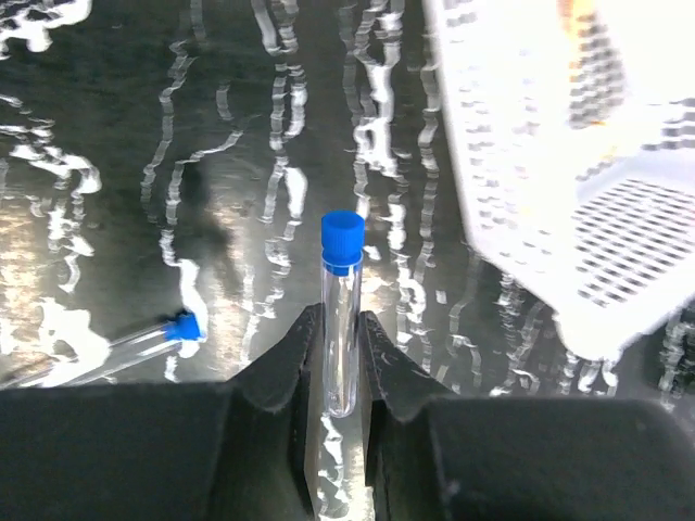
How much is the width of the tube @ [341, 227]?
I'd put it at 11 millimetres.
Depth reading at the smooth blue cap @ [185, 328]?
I'd say 214 millimetres.
